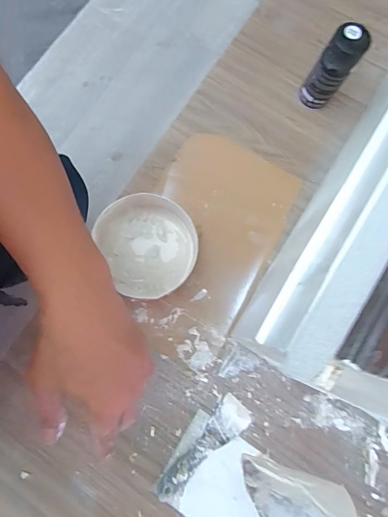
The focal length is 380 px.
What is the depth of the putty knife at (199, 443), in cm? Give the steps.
Edges: (241, 403), (157, 496)
True size across the view ≈ 20.6 cm
Apparent size = sqrt((241 - 157)^2 + (496 - 403)^2) = 125 px
Depth = focal length * true size / apparent size = 380 * 20.6 / 125 = 62.6 cm
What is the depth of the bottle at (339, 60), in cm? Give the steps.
Edges: (362, 25), (304, 105)
True size across the view ≈ 18.4 cm
Apparent size = sqrt((362 - 304)^2 + (105 - 25)^2) = 99 px
Depth = focal length * true size / apparent size = 380 * 18.4 / 99 = 70.6 cm
